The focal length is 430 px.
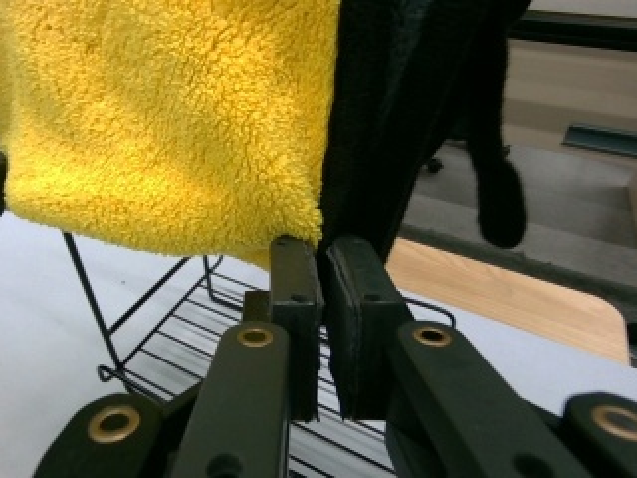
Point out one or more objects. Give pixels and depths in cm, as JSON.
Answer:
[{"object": "black cloth", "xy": [413, 110], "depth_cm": 11.5}]

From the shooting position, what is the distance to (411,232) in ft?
4.956

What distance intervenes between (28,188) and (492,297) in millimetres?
396

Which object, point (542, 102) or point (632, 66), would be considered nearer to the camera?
point (632, 66)

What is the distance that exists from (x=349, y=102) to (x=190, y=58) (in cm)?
4.4

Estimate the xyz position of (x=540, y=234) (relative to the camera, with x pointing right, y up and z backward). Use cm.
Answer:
(74.7, 1.7, -153.7)

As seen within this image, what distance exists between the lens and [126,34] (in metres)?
0.115

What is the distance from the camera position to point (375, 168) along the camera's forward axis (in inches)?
4.11

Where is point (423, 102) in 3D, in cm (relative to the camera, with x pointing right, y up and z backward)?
(2.6, 3.5, -11.3)

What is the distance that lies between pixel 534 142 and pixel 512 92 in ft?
0.539

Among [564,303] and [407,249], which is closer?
[564,303]

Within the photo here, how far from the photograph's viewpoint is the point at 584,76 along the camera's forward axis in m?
1.170

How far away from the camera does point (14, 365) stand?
0.306 metres

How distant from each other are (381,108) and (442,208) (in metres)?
1.579

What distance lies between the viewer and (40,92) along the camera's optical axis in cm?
10.9

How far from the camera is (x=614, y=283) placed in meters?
1.359

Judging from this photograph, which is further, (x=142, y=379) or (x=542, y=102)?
(x=542, y=102)

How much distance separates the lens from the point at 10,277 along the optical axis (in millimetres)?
376
